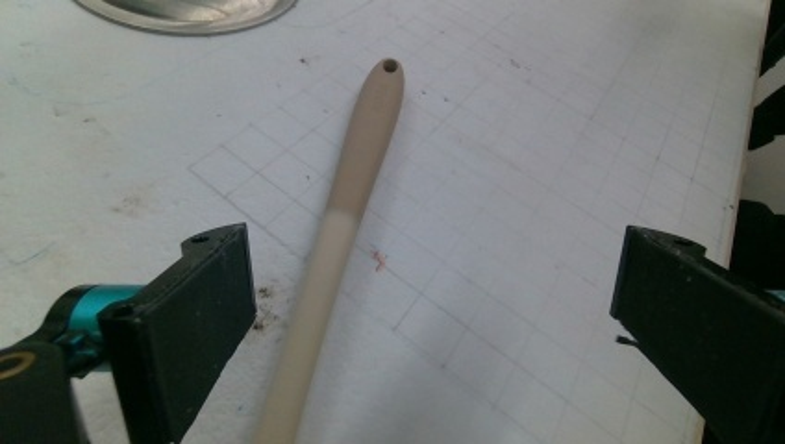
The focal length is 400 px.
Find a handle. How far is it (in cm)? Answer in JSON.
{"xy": [356, 167], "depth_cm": 18.9}
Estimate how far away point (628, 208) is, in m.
0.226
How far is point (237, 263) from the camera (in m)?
0.089
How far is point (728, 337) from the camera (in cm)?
6.6
